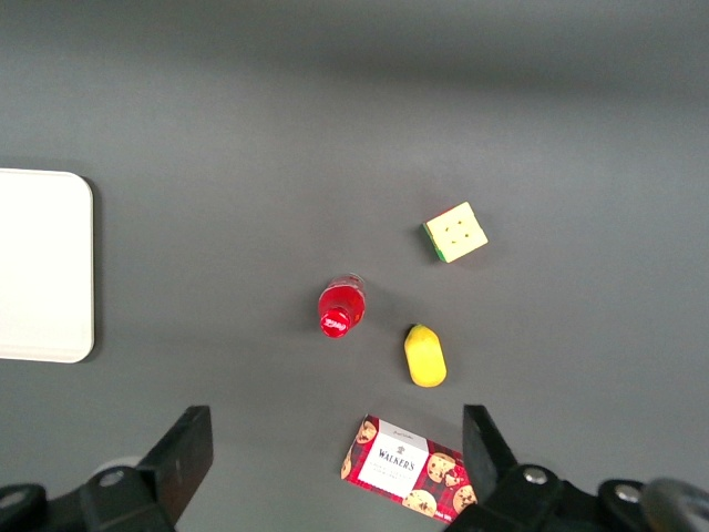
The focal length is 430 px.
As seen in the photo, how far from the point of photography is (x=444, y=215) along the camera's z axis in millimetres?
523

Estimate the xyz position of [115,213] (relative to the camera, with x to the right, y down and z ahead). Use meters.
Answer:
(-0.337, -0.074, 0.585)

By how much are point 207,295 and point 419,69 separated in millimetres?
419

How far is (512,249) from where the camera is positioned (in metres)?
0.58

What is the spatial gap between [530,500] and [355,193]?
513mm

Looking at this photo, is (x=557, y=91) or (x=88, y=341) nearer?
(x=557, y=91)

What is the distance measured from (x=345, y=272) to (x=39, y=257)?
0.43 metres

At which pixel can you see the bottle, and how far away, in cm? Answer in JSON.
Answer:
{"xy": [340, 309], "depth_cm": 38.7}

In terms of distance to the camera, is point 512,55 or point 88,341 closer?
point 512,55

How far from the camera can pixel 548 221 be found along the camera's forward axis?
57.4cm

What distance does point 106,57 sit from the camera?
566 mm

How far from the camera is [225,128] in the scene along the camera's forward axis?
571mm

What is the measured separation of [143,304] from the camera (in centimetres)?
59.7

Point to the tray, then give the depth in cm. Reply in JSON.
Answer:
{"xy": [45, 267], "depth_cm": 59.3}

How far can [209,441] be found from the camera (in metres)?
0.14

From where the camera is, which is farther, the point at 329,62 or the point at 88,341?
the point at 88,341

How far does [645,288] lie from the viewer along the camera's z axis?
0.58 meters

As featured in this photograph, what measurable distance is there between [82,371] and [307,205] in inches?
15.93

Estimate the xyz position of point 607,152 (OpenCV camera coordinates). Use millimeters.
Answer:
(331, -152, 564)
